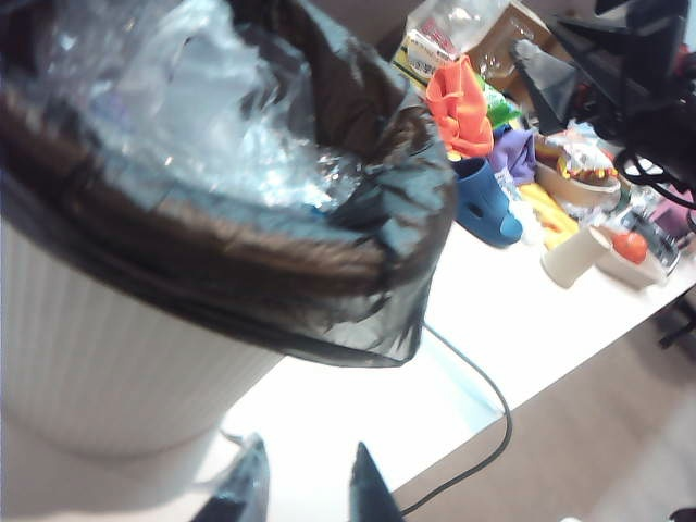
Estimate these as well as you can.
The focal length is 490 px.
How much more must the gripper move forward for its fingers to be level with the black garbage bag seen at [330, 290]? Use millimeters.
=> Close to 96 mm.
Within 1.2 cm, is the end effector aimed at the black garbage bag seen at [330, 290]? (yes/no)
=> No.
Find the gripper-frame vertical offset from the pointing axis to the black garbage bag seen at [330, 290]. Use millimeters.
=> It's 22 mm down.
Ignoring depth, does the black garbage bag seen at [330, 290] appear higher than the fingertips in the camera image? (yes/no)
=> Yes.
